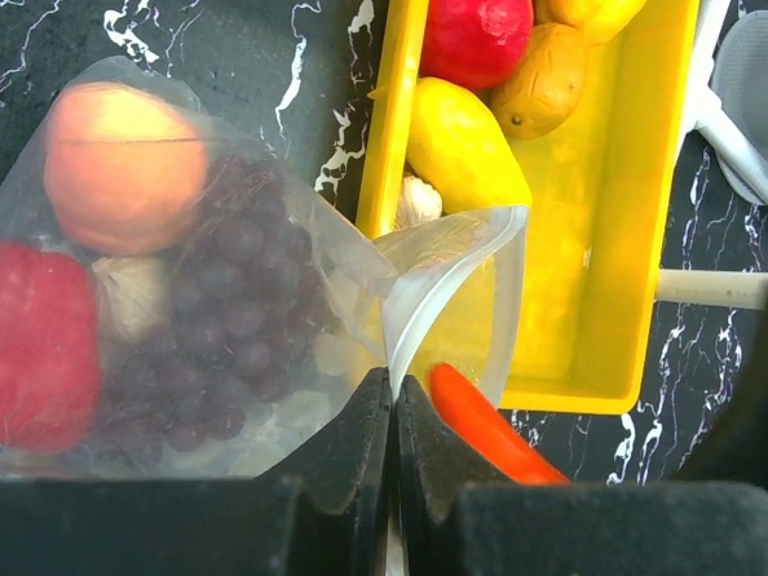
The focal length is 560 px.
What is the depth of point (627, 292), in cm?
43.9
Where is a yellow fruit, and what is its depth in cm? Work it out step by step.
Position in the image: (462, 160)
Opposite edges: (415, 170), (499, 129)
Apparent span = √((499 − 415)² + (170 − 129)²) = 93 px
Physical span ≈ 6.1 cm
Distance = focal length × physical span / apparent span = 560 × 6.1 / 93 = 36.7 cm
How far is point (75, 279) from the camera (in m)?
0.277
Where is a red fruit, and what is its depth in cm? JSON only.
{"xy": [477, 29], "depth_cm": 32.4}
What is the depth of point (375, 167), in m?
0.319
